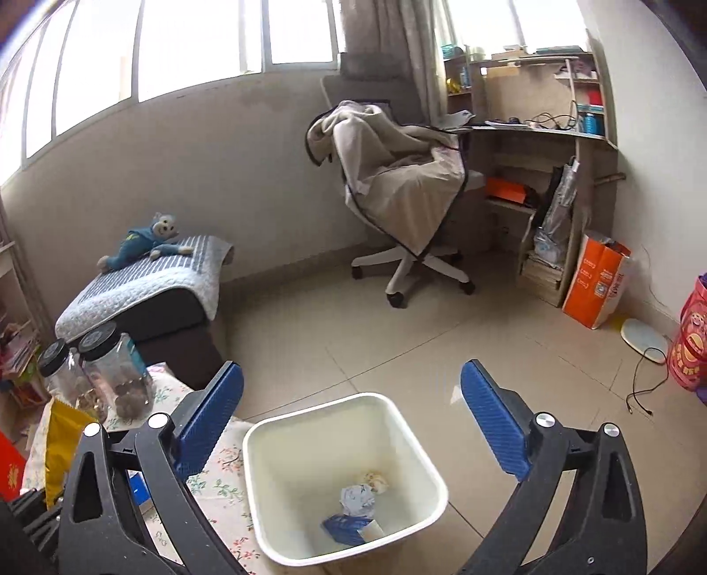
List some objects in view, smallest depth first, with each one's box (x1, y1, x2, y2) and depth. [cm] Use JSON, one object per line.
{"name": "crumpled paper", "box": [340, 484, 375, 518], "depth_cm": 38.8}
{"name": "white plastic bin", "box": [243, 393, 448, 567], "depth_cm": 38.9}
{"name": "blue plush toy", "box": [97, 213, 193, 273], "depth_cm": 75.0}
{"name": "beige blanket", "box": [307, 101, 466, 256], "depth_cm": 79.4}
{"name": "office chair", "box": [321, 53, 485, 308], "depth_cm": 104.2}
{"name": "wooden desk", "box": [464, 126, 617, 307], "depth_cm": 104.5}

